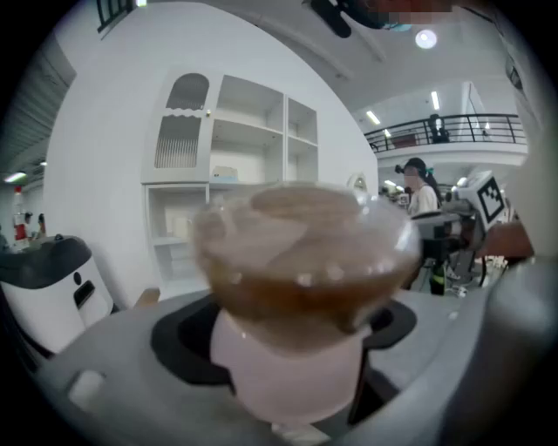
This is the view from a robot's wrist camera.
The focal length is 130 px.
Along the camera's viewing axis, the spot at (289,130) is 38.4 inches out.
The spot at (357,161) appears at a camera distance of 67.5 inches.
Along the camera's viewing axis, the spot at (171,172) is 17.8 inches out.
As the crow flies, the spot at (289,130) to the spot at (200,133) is 29.7 inches.
